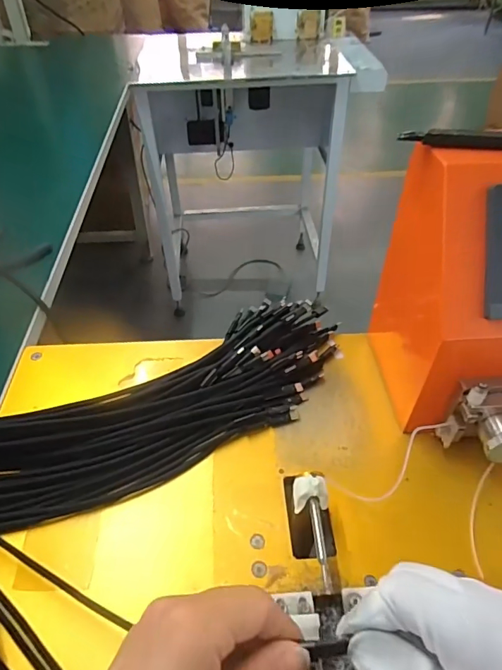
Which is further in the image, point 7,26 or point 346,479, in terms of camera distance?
point 7,26

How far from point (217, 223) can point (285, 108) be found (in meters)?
0.49

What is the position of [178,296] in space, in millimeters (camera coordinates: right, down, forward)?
(-246, -130, 1514)

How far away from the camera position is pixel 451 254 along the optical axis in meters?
0.29

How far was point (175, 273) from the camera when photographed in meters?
1.43

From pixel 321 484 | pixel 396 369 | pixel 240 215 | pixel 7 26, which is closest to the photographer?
pixel 321 484

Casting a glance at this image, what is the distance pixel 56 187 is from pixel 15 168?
137mm

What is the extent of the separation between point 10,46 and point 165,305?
84.0 cm

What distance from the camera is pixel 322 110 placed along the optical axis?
1401 millimetres

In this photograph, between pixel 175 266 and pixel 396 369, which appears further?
pixel 175 266

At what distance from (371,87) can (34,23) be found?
966 millimetres

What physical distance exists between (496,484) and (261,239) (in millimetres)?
1533

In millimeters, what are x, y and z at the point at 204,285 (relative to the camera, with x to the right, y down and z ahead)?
(-168, -176, 1611)

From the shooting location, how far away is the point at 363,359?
0.43 meters

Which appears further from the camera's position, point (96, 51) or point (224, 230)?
point (224, 230)

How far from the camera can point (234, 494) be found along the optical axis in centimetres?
33.6

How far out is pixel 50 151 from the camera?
145.7 centimetres

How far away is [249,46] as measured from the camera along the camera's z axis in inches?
48.38

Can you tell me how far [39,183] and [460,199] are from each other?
151.1cm

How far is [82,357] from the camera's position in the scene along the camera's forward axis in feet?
1.39

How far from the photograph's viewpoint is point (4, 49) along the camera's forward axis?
4.021 feet

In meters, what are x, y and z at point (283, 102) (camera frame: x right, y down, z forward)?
(0.102, -0.721, 1.393)

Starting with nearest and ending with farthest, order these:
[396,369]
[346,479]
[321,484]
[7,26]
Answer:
[321,484] → [346,479] → [396,369] → [7,26]
